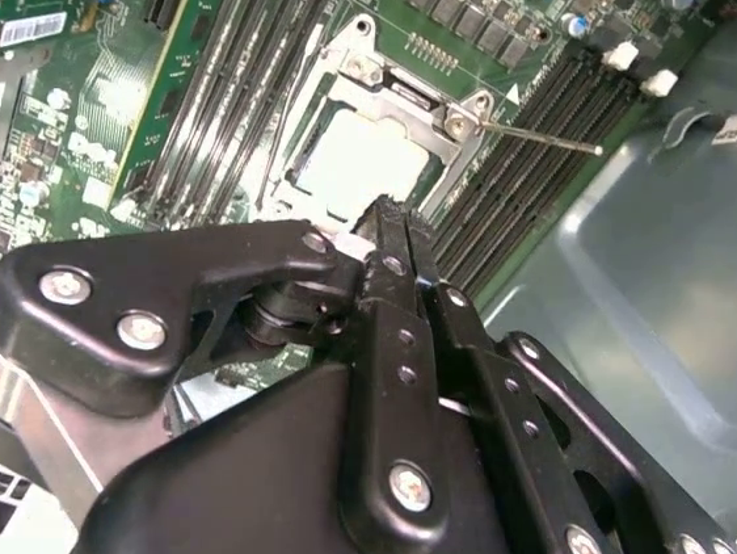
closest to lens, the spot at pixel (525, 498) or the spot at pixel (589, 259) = the spot at pixel (525, 498)
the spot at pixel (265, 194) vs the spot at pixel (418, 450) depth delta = 15 centimetres
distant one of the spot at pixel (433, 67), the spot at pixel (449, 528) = the spot at pixel (433, 67)
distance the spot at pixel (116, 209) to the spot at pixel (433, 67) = 14 centimetres
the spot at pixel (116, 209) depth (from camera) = 21 centimetres
